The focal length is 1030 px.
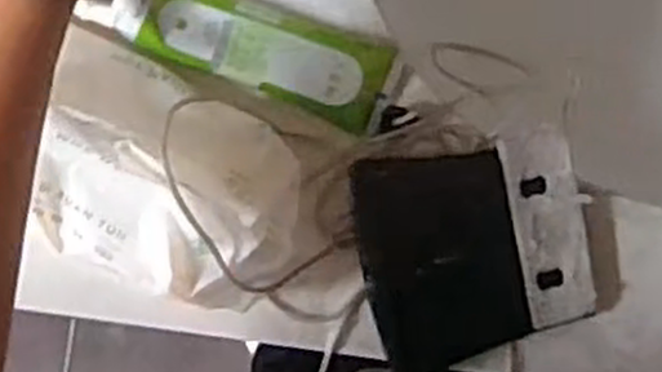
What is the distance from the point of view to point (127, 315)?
1.745 feet

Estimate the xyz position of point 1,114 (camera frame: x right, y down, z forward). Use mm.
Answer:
(-107, -23, 331)

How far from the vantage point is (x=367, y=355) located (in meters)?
0.537

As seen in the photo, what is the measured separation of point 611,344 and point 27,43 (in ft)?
1.201

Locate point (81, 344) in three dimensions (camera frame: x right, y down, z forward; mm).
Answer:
(-338, 214, 1395)

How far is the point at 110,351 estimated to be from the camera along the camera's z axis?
1.408 metres

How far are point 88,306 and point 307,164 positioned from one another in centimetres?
13.5

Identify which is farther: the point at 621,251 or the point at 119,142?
the point at 621,251

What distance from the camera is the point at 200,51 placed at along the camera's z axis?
1.636 feet

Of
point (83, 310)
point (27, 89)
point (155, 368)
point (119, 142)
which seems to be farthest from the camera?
point (155, 368)

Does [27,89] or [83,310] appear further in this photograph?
[83,310]

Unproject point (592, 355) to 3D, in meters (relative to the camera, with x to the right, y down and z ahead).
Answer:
(0.141, 0.092, 0.562)

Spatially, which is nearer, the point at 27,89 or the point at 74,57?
the point at 27,89

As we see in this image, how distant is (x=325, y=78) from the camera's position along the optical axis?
0.516 meters

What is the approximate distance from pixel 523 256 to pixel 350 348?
101 millimetres

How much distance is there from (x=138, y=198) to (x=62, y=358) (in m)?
0.954

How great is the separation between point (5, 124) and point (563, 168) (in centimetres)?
30.0

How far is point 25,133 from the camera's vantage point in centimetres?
34.3

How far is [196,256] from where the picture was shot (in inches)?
19.52

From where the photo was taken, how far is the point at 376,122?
532 mm

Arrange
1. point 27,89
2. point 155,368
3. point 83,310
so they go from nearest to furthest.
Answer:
point 27,89 → point 83,310 → point 155,368

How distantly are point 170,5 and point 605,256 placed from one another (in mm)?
266

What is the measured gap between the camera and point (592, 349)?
56.2cm
